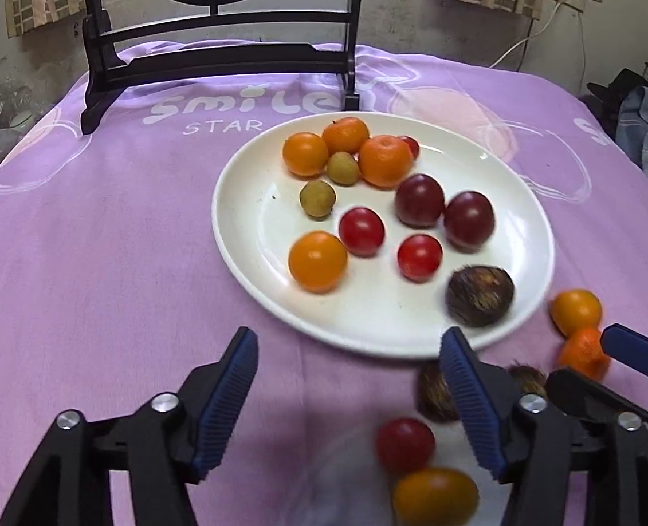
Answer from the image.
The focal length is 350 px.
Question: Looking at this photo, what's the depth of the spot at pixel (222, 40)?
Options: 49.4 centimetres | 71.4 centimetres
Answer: 49.4 centimetres

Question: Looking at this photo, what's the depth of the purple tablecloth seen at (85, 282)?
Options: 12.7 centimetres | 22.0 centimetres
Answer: 22.0 centimetres

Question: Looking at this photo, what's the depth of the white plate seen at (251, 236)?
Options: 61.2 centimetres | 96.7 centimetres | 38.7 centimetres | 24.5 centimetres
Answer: 24.5 centimetres

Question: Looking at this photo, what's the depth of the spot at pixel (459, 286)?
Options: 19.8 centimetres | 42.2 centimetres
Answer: 19.8 centimetres

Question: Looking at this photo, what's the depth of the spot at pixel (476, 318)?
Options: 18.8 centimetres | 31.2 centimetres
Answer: 18.8 centimetres

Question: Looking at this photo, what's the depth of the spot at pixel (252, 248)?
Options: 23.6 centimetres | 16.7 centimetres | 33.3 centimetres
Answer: 23.6 centimetres

